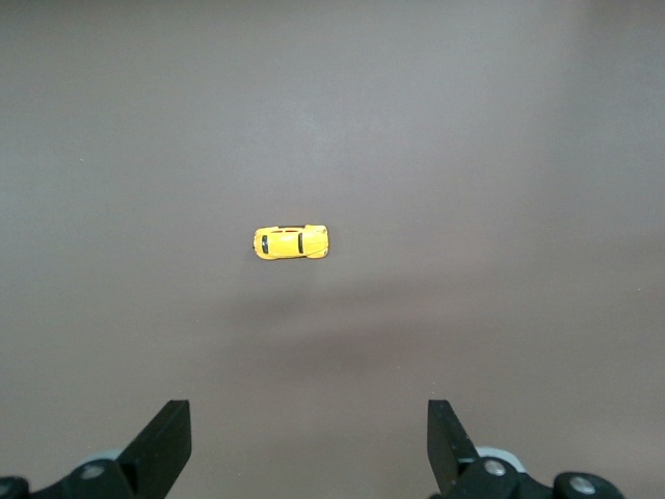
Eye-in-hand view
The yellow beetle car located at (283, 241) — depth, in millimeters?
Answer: I'd say 556mm.
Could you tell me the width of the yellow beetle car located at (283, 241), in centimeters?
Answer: I'd estimate 4.5cm.
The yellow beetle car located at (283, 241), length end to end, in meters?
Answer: About 0.103m, I think.
